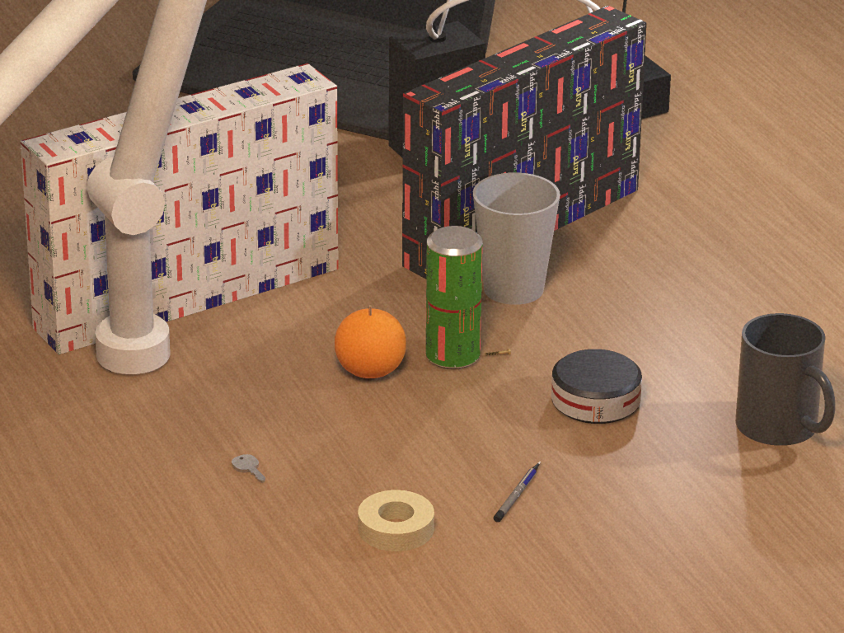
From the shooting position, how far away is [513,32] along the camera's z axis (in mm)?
3582

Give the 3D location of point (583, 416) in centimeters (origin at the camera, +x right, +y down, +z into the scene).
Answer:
(15.2, 9.4, 286.7)

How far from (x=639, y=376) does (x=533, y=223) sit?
0.690 feet

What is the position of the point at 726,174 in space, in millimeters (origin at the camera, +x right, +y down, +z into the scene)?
(328, -153, 3291)

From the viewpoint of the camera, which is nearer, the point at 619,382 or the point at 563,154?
the point at 619,382

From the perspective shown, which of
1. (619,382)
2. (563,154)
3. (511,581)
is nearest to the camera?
(511,581)

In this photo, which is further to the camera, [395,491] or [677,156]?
[677,156]

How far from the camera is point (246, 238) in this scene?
3.029 meters

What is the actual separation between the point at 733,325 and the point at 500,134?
0.988 ft

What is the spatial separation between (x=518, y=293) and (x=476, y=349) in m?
0.119

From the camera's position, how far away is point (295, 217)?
3050 mm

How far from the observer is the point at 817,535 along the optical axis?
2.722m

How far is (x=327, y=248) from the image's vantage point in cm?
309.1

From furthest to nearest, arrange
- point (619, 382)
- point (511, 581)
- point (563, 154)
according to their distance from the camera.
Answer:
point (563, 154) > point (619, 382) > point (511, 581)

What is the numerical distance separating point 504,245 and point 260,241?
0.244 meters

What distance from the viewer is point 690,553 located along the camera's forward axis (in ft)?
8.850

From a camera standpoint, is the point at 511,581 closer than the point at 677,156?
Yes

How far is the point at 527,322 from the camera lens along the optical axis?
3.027m

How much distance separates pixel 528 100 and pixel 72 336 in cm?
51.6

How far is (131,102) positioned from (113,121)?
108 mm

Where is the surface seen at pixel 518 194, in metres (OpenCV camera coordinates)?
(0.097, -0.122, 3.068)

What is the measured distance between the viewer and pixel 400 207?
3224mm

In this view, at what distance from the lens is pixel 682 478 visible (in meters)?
2.797
